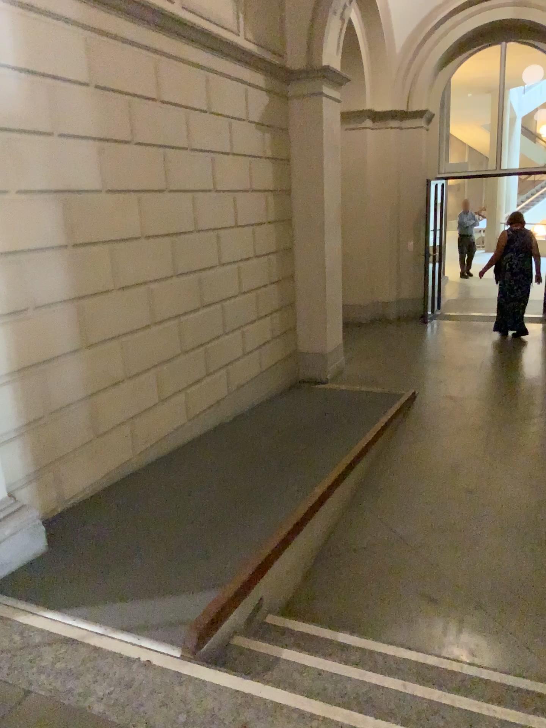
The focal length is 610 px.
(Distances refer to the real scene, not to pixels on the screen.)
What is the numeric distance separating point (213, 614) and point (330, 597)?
925mm

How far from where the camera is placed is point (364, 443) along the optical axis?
169 inches

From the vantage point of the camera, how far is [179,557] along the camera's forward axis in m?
2.80

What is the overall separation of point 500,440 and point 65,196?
3.60 meters

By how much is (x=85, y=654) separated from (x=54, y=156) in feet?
7.66

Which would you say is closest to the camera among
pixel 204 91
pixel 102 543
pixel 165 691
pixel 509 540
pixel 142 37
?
pixel 165 691

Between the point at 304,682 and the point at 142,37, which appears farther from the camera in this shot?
the point at 142,37

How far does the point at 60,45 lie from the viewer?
3107 millimetres

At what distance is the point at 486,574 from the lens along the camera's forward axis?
3.16m

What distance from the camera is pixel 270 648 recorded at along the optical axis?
2.33 meters

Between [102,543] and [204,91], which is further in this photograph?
[204,91]

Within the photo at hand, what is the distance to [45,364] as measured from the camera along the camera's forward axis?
10.3 feet

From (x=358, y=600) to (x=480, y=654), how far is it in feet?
2.09

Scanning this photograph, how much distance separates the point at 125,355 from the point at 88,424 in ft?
1.65

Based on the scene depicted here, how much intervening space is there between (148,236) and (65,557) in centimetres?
204

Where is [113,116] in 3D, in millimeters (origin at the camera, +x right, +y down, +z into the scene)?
(-933, -1426, 3525)

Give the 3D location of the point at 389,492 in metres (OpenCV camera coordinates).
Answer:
(0.77, 0.87, 4.07)

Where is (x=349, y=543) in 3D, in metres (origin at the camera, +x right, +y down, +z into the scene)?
(0.44, 1.05, 3.49)

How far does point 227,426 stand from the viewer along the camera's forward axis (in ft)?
15.9

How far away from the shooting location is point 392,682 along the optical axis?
215 cm

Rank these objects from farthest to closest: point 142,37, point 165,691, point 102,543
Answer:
point 142,37 → point 102,543 → point 165,691

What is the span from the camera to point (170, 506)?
3.37 meters

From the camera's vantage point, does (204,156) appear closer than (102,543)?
No
